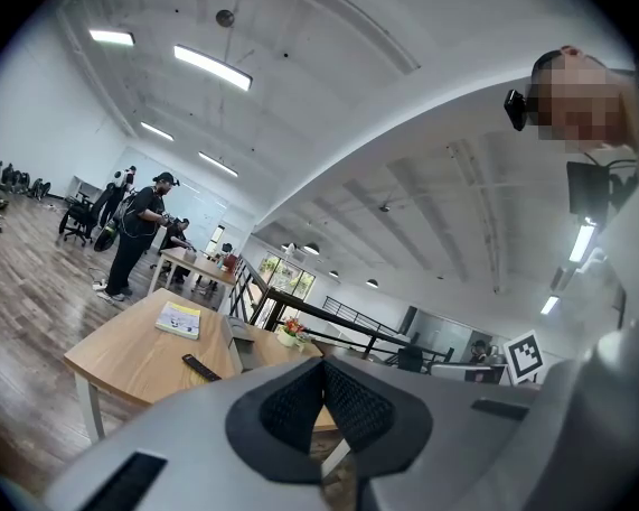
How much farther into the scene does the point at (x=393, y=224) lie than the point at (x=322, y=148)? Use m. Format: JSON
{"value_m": 1.21}
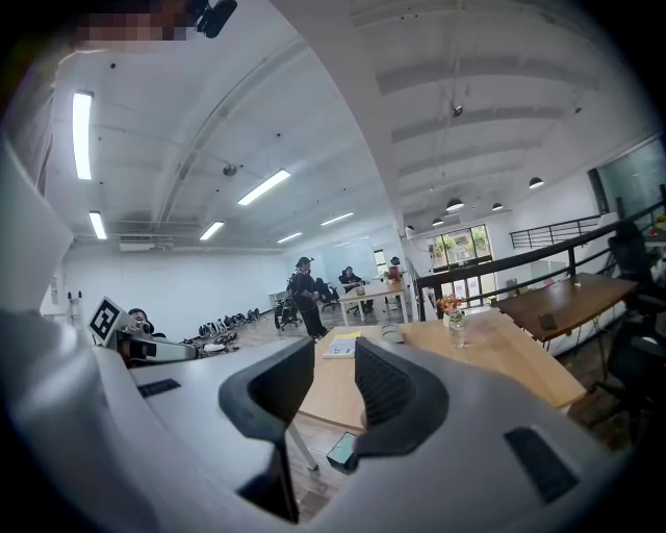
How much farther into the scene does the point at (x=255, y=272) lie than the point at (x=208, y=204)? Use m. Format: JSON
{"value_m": 2.63}
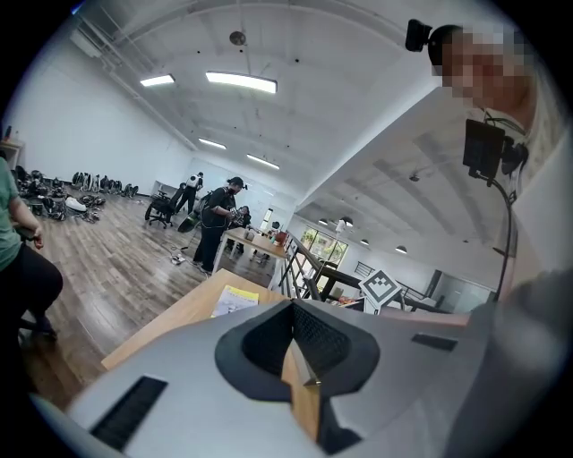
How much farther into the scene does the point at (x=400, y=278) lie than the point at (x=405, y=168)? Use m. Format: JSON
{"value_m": 2.09}
